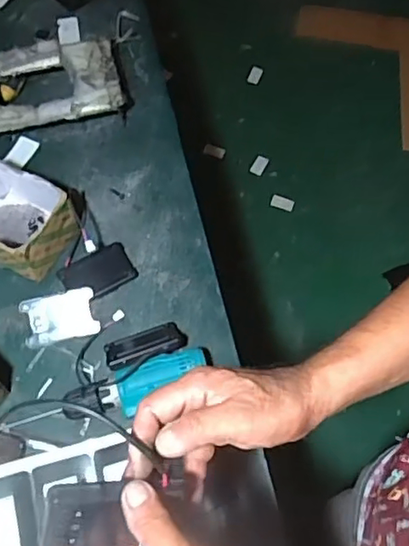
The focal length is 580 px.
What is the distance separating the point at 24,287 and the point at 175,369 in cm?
25.9

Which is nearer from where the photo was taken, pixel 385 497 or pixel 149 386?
pixel 385 497

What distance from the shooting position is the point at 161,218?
34.66 inches

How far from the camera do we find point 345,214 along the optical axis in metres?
1.724

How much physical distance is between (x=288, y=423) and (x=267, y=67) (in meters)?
1.778

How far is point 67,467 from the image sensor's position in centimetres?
71.3

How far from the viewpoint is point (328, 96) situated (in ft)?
6.380

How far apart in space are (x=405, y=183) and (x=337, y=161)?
8.68 inches

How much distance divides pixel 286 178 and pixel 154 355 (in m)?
1.163

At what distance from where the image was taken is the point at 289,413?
0.404 m

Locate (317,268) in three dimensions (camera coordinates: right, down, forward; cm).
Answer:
(32.6, -1.4, 164.2)

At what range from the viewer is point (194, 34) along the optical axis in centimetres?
211.2

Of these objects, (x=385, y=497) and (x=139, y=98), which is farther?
(x=139, y=98)

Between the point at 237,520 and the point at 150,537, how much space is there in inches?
13.97

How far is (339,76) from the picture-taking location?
1993 millimetres

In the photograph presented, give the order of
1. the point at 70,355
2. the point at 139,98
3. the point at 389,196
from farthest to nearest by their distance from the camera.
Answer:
the point at 389,196, the point at 139,98, the point at 70,355

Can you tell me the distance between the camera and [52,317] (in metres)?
0.797

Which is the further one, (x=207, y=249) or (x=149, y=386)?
(x=207, y=249)

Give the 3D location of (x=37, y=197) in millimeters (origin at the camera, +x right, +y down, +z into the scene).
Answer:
(-242, -111, 852)

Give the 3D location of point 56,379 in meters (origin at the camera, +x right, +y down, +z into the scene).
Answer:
(-0.193, 0.140, 0.771)

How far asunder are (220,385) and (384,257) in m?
1.323

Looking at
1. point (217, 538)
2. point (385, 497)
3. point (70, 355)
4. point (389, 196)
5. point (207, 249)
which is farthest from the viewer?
point (389, 196)

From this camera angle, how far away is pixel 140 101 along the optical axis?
3.214 feet
